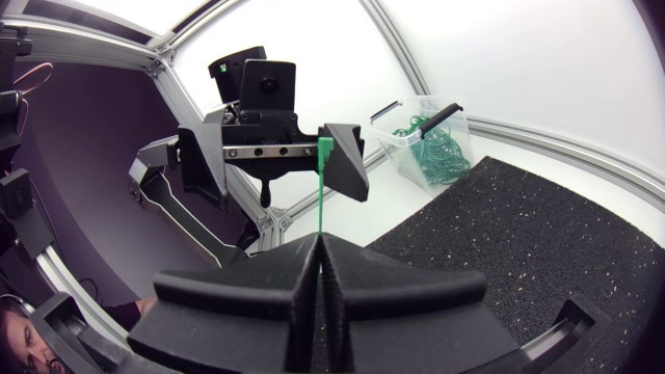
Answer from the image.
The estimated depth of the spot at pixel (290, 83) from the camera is 189 millimeters.
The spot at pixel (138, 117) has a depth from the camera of 1514 millimeters.
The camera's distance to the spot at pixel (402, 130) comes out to 640 millimeters.
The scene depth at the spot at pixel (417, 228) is 442 millimeters.
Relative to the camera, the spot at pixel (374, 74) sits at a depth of 762 millimeters.
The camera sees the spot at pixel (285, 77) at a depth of 186 millimeters.
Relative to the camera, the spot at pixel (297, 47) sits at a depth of 702 millimeters.
